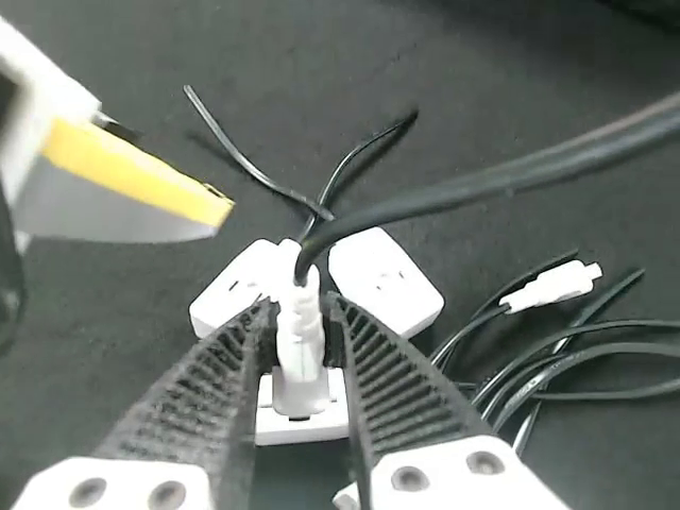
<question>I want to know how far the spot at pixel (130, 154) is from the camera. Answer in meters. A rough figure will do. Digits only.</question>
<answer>0.10</answer>
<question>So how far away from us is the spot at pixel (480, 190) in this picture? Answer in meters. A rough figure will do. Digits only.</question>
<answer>0.07</answer>
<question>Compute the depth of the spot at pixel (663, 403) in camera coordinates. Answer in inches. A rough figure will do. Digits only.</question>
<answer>8</answer>
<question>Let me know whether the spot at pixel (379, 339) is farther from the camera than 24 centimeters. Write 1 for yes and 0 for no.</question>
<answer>0</answer>
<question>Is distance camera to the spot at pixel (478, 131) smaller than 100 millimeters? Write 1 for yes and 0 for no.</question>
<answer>0</answer>
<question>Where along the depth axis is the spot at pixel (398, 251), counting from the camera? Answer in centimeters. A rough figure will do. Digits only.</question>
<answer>21</answer>
